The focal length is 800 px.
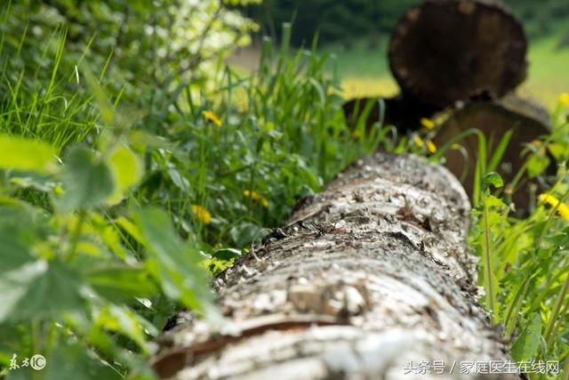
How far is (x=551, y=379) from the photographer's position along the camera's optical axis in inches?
68.2

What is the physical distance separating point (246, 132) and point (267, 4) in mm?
1323

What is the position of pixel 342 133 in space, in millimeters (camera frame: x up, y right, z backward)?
(313, 320, -4402)

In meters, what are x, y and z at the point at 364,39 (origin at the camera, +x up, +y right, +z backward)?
(4.91, 2.63, -26.17)

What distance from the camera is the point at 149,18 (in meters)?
4.95

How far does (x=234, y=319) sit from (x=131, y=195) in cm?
86

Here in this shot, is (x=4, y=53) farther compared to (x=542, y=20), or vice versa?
(x=542, y=20)

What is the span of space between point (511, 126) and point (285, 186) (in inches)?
77.6

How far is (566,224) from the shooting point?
3.01 m

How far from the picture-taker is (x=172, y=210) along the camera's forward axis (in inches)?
107

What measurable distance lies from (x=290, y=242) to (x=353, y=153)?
211cm

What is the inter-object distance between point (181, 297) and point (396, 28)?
5.56 meters

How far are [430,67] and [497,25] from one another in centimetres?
58

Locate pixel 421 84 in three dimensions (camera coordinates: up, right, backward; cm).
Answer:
(81, 105, -614)

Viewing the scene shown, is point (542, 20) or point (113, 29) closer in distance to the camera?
point (113, 29)

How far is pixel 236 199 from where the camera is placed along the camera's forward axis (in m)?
2.85

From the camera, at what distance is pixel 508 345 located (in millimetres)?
1286

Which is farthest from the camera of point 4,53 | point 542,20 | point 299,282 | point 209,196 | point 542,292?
point 542,20

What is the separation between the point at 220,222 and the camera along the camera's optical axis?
2.61 m

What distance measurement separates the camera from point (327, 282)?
1.07 meters

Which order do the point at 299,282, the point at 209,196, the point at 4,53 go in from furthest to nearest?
1. the point at 4,53
2. the point at 209,196
3. the point at 299,282

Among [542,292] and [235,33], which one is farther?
[235,33]

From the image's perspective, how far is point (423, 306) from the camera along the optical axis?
1.12m
